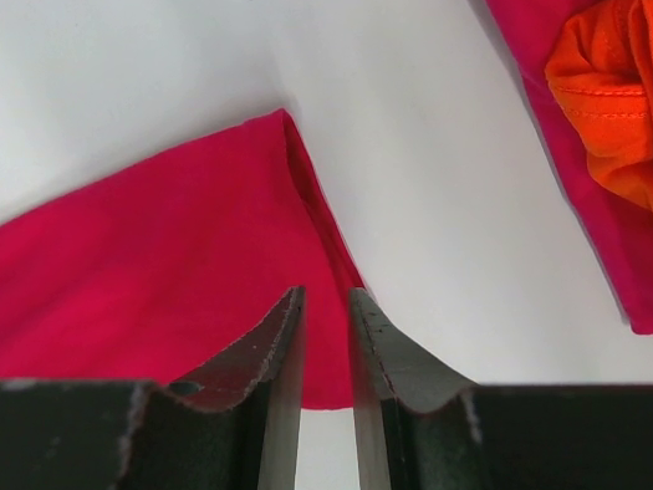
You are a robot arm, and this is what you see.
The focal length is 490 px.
Prompt: Are the camera and the point at [381, 317] less than 3 inches apart?
Response: no

Prompt: Distance of the crimson t-shirt seen at [137, 263] from the lens, in inches? A rough figure will do. Tell me briefly.
Response: Close to 10 inches.

Prompt: Of the point at [101, 366] and the point at [347, 23], which sits deeper in the scene? Answer in a sentence.
Response: The point at [101, 366] is further.

Prompt: What is the depth value of the point at [81, 287], in inches? A rough figure will do. Tell me briefly.
Response: Roughly 11 inches from the viewpoint.

Prompt: In the actual world, the crimson t-shirt seen at [137, 263] is how far from the point at [66, 213], in inches? A rough figure will do. Tell me briefly.
Response: Roughly 2 inches in a straight line.

Prompt: Which is farther away in this picture, the point at [139, 266] or the point at [618, 231]? Answer in a sentence.
Response: It would be the point at [139, 266].

